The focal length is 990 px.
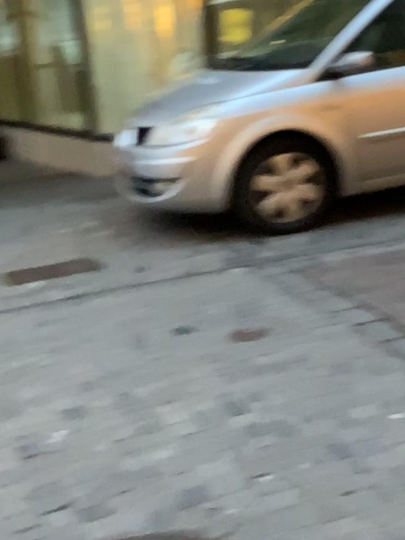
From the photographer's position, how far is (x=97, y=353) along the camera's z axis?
13.8 ft

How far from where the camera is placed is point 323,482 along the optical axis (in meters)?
2.95

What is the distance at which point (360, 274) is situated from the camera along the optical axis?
4.88 m

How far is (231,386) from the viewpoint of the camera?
371 centimetres

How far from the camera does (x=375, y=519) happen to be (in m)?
2.73

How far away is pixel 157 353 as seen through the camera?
13.5 ft

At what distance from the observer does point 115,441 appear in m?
3.36
